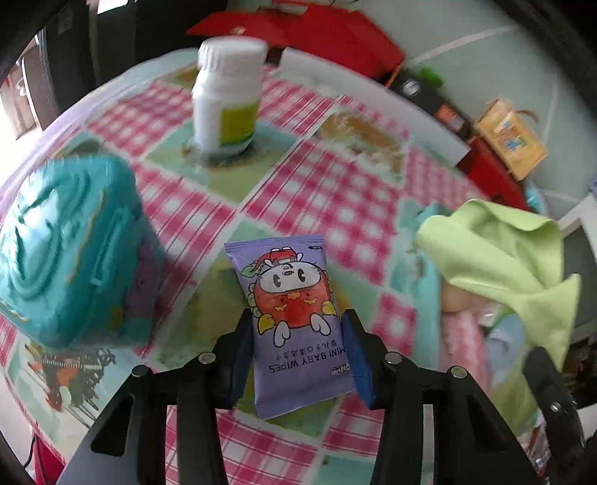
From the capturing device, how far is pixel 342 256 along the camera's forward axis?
17.2 centimetres

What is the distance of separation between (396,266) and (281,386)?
0.134m

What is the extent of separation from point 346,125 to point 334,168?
0.319ft

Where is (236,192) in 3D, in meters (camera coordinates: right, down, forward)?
(-0.049, -0.040, 0.176)

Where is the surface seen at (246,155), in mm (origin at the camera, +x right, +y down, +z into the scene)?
(-49, -82, 201)

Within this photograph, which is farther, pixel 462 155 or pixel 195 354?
pixel 462 155

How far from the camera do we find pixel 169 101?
0.704 feet

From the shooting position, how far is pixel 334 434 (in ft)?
0.355

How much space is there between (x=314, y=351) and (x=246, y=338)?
35 millimetres

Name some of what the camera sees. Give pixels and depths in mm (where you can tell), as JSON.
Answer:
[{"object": "teal plastic case", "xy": [66, 254]}, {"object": "white pill bottle", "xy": [227, 100], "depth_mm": 141}]

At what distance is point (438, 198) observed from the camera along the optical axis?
25.2 centimetres

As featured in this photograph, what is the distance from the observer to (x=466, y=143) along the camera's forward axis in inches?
13.28

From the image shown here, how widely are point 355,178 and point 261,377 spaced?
196mm

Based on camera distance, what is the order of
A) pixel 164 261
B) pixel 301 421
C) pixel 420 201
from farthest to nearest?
pixel 420 201, pixel 164 261, pixel 301 421

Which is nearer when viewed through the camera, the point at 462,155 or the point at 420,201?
the point at 420,201

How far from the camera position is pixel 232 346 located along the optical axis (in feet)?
0.275

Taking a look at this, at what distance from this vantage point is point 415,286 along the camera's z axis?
177 millimetres

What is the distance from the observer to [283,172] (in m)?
0.201
